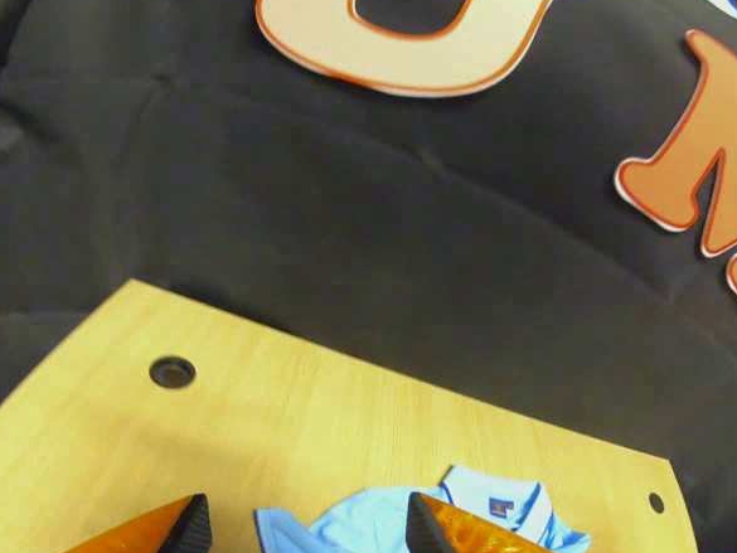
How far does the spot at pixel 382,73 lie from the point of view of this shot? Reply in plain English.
The estimated depth of the spot at pixel 382,73 from the camera is 14.9 inches.
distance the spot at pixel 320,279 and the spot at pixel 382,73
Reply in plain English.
A straight line from the spot at pixel 320,279 to the spot at pixel 382,73 would be 11.8 inches long.
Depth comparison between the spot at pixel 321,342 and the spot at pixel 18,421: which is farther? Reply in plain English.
Of the spot at pixel 321,342 and the spot at pixel 18,421, the camera is farther from the spot at pixel 321,342.
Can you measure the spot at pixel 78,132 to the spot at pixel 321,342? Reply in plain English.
The estimated distance from the spot at pixel 321,342 to the spot at pixel 78,132 is 18.7 inches.
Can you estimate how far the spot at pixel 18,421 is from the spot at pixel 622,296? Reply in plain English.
Taking depth into account, the spot at pixel 622,296 and the spot at pixel 18,421 are 29.6 inches apart.
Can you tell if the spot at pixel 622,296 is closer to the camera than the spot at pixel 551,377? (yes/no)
Yes.
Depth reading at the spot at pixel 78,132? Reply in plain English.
The camera is separated from the spot at pixel 78,132 by 15.0 inches.
